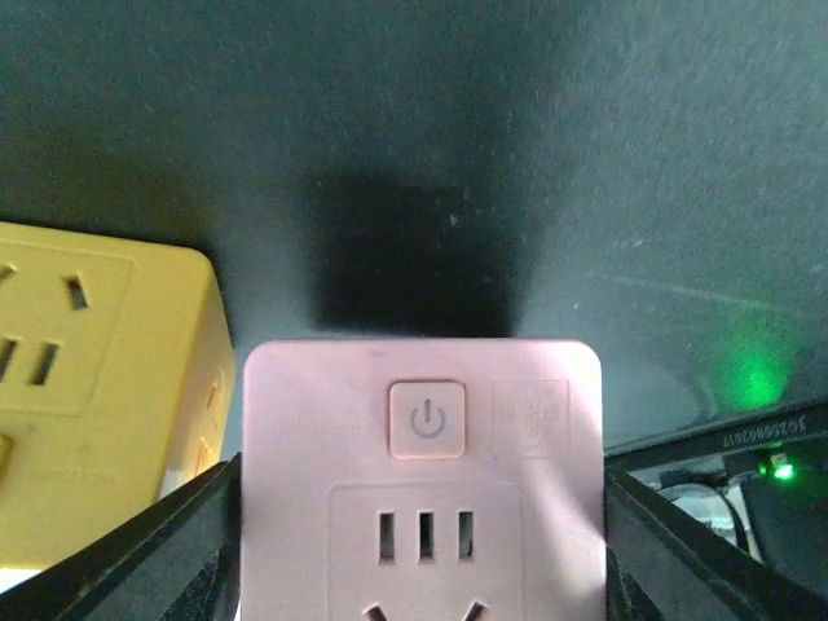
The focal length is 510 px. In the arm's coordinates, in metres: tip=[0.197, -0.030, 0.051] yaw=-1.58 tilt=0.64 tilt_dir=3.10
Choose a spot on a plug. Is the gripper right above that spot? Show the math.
Plug: pixel (423, 475)
Where the gripper would land: (418, 489)
Error right in the image ≈ 0.001 m
Error up in the image ≈ 0.011 m
Image right, in the arm's axes = (cos(yaw), sin(yaw)) = (cos(-1.58), sin(-1.58)) = (-0.009, -1.000)
Image up, in the arm's axes = (-sin(yaw), cos(yaw)) = (1.000, -0.009)
Move = error right × image right + error up × image up = 0.001 × (-0.009, -1.000) + 0.011 × (1.000, -0.009) = (0.011, -0.001) m
Goal = tip + move = (0.197, -0.030) + (0.011, -0.001) = (0.208, -0.031) m
Distance to move = √(0.011² + (-0.001)²) = 0.011 m
Lined up (within 0.02 m)? 0.011 < 0.02, so yes
